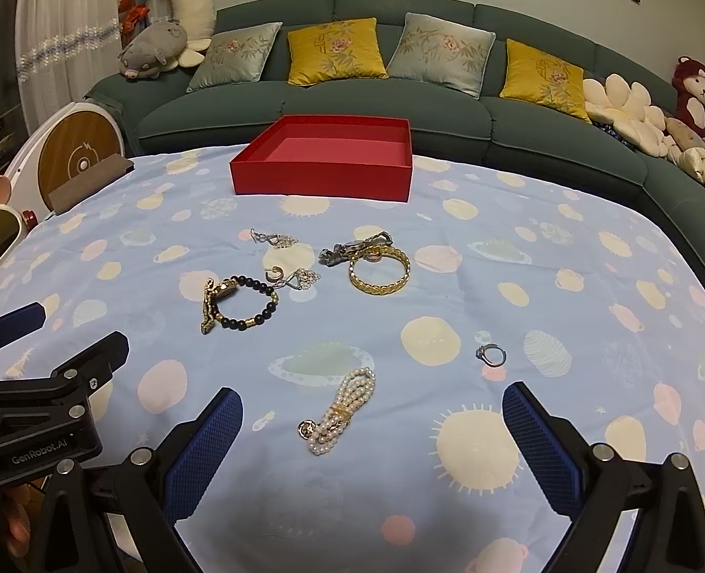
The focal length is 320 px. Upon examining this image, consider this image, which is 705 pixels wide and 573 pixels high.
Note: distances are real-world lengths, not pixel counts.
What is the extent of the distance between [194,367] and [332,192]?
0.905ft

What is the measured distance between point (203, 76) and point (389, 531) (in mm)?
1755

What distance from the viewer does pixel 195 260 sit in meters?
0.32

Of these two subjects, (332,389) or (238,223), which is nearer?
(332,389)

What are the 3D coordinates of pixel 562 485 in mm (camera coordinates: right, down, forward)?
(54, 51, 57)

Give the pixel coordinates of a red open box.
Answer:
[326, 157]

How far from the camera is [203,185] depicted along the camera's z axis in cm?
44.6

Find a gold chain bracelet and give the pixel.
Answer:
[380, 271]

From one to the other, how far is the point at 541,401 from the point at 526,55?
1552mm

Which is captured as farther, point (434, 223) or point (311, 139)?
point (311, 139)

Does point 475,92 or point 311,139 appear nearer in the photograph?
point 311,139

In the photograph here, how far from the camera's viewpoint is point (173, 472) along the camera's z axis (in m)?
0.06

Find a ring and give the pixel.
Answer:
(492,355)

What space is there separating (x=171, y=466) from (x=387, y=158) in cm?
52.2

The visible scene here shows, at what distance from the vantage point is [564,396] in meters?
0.20

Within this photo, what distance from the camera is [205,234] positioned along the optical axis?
35.4 centimetres

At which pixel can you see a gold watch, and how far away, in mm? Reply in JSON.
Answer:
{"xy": [237, 302], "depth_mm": 276}

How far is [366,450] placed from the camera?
0.600 feet

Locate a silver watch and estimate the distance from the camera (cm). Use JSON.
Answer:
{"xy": [354, 248], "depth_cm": 31.7}

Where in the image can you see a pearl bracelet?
(341,411)

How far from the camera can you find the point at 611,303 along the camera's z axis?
0.887ft

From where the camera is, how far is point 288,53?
122.9 cm

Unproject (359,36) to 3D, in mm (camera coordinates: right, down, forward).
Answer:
(14, -1132, 1118)
